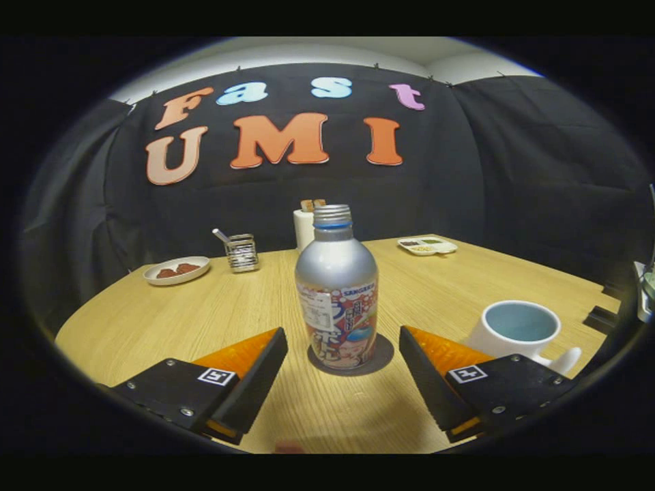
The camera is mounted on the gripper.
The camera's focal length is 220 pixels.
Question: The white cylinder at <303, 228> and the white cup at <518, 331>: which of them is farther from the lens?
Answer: the white cylinder

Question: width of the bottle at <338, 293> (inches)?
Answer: 2.5 in

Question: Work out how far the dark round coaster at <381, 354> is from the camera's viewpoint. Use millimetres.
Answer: 196 mm

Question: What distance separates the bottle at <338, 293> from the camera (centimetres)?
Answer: 15.6 cm

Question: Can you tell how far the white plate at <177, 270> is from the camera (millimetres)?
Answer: 469 mm

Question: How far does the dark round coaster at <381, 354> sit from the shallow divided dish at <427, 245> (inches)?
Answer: 17.5 in

